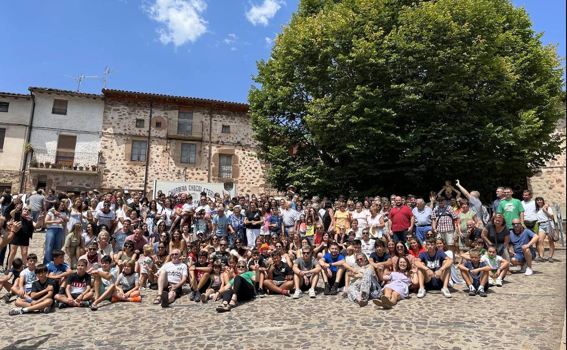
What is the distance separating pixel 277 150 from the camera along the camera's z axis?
52.2 feet

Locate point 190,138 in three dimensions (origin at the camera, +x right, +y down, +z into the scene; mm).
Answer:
(-6075, -2362, 24453)

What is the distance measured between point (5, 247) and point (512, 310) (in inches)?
393

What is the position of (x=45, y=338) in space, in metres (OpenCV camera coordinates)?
(-3.15, 2.17, 4.95)

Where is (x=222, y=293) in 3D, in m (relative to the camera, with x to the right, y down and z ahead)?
(-1.15, 2.24, 7.04)

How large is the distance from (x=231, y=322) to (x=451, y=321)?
3222 mm

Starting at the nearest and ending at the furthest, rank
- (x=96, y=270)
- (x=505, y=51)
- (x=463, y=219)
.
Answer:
(x=96, y=270)
(x=463, y=219)
(x=505, y=51)

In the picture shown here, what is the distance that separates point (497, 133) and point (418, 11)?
16.2ft

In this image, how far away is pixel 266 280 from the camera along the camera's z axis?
24.5 feet

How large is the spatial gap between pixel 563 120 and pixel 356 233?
674 inches

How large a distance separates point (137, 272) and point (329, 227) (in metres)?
5.28

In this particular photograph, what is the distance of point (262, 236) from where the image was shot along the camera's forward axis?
1005cm

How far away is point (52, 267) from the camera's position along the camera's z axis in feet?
22.4

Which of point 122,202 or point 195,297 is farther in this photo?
point 122,202

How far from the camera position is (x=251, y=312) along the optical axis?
20.3ft

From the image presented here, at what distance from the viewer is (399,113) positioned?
12930mm

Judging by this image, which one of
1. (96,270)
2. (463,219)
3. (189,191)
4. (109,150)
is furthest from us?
(109,150)

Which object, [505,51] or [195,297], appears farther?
[505,51]

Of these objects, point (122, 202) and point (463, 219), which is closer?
point (463, 219)

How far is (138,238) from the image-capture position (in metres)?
8.49

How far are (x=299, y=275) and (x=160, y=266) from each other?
3.02 meters

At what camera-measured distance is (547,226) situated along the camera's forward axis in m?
9.01

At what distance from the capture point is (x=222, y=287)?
705cm
